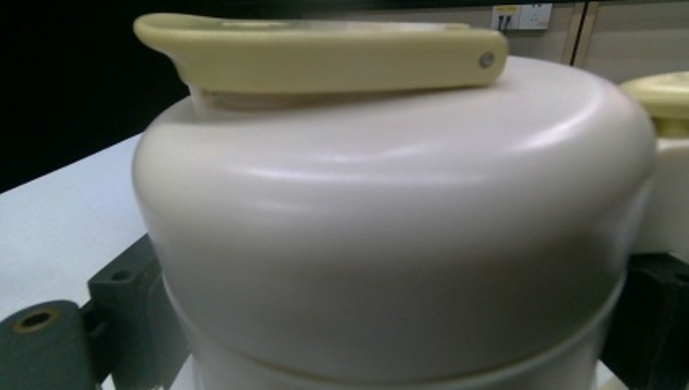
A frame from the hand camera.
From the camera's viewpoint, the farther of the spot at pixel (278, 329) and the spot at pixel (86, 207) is the spot at pixel (86, 207).
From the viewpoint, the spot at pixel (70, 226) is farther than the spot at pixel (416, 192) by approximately twenty-three centimetres.
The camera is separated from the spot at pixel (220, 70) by five centimetres.
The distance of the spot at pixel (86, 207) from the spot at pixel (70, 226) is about three centimetres.
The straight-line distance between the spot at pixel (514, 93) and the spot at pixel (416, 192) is three centimetres.
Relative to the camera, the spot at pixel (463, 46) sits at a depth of six centimetres.
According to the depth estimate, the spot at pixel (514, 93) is six centimetres from the camera.
